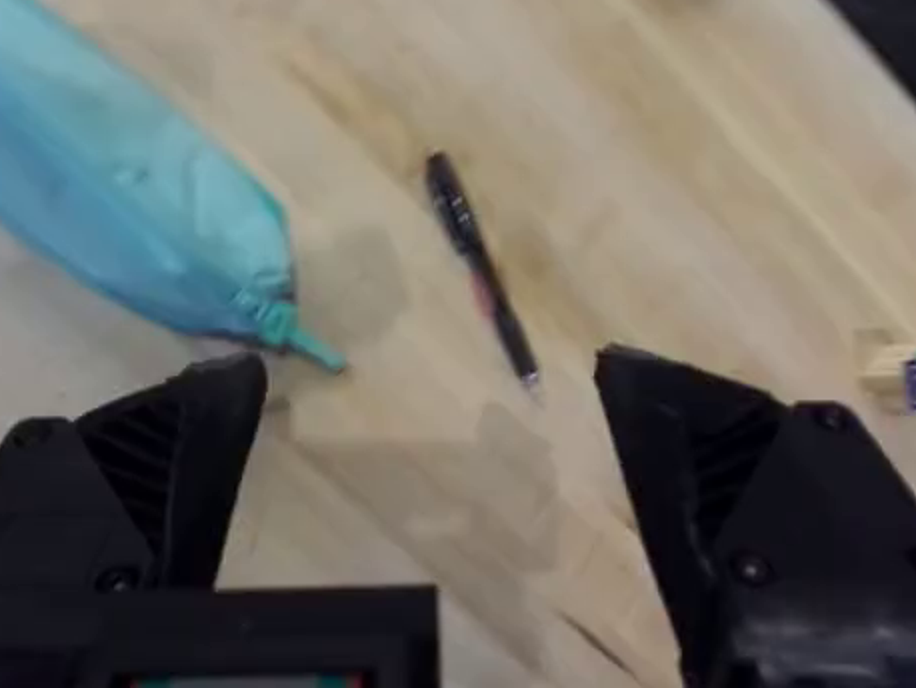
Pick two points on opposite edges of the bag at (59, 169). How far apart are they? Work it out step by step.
Actual span: about 8.4 cm
Endpoints: (12, 230), (131, 77)
Apparent span = sqrt((131 - 12)^2 + (230 - 77)^2) = 194 px
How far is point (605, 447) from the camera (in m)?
0.40
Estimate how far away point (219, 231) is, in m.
0.29
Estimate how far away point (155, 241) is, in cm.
26.4
